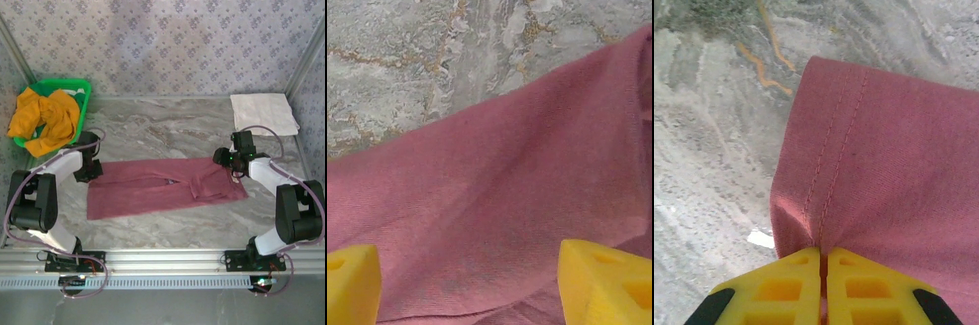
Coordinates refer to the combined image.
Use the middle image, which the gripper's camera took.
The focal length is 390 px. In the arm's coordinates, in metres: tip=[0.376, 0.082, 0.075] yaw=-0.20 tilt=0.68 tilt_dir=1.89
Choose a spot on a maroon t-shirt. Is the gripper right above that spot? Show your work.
Maroon t-shirt: at (494, 183)
Spot straight below the gripper: (519, 229)
Gap right in the image: about -0.010 m
Gap up in the image: about 0.016 m
Image right, in the arm's axes = (cos(yaw), sin(yaw)) = (cos(-0.20), sin(-0.20)) = (0.980, -0.199)
Image up, in the arm's axes = (-sin(yaw), cos(yaw)) = (0.199, 0.980)
Move = gap right * image right + gap up * image up = -0.010 * (0.980, -0.199) + 0.016 * (0.199, 0.980) = (-0.007, 0.018) m
New position = tip + move = (0.376, 0.082) + (-0.007, 0.018) = (0.369, 0.100) m
Distance to move = sqrt((-0.007)^2 + 0.018^2) = 0.019 m
Lined up (within 0.02 m)? 0.019 < 0.02, so yes
